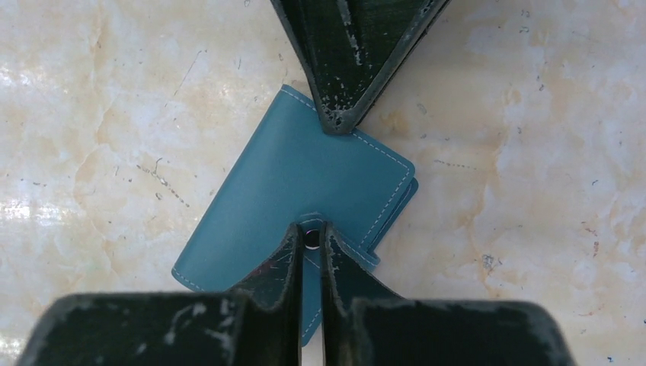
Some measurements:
Prompt: the depth at the point at (129, 76)?
Response: About 157 millimetres

Prompt: distance camera the point at (407, 216)
Response: About 167 millimetres

Prompt: Camera distance of the point at (525, 261)?
Response: About 170 millimetres

Prompt: Give the depth of the point at (366, 253) relative to the camera.
Response: About 158 millimetres

